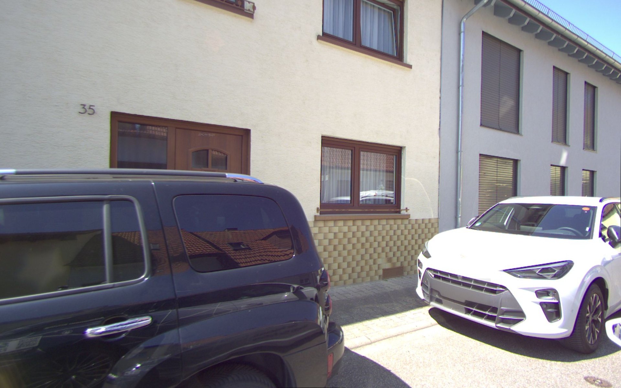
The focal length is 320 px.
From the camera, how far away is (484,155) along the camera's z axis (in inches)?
314

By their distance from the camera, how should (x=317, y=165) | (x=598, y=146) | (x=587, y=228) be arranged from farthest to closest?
(x=598, y=146) → (x=317, y=165) → (x=587, y=228)

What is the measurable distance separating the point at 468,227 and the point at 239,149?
3502mm

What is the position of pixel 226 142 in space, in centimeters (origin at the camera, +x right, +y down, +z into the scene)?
(-126, -75, 463)

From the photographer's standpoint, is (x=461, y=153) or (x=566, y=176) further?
(x=566, y=176)

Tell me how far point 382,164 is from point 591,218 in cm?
359

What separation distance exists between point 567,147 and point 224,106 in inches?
436

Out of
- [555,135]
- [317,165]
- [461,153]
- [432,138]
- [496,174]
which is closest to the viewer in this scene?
[317,165]

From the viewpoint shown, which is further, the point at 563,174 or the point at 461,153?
the point at 563,174

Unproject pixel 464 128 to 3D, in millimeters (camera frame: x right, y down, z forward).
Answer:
(3499, -1503, 7347)

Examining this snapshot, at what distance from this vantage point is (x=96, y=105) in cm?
373

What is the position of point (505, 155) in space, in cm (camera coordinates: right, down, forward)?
(509, -104, 843)

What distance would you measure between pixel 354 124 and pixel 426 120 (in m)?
1.92

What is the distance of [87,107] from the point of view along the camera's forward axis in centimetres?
366

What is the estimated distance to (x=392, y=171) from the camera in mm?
6480

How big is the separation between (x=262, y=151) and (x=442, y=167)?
13.8 ft

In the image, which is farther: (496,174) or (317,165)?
(496,174)

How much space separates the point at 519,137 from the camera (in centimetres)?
868

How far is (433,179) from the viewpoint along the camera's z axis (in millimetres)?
6815

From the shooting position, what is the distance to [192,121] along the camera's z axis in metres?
4.41

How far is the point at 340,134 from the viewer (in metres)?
5.55

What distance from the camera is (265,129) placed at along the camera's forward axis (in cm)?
479

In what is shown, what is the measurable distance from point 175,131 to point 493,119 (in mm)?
7689
